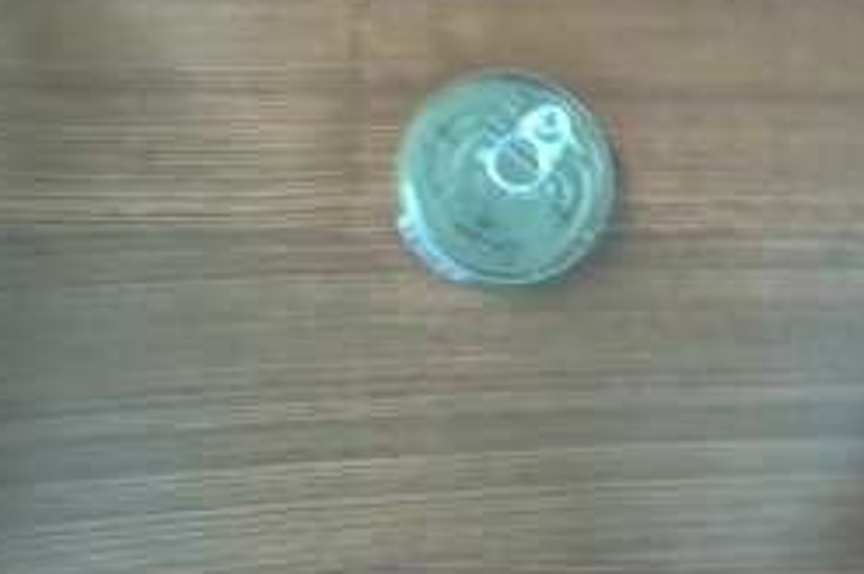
How wide does the can at (x=508, y=159) measure? Reply in plain English. -> Side to side, the width of the can at (x=508, y=159) is about 7.7 cm.
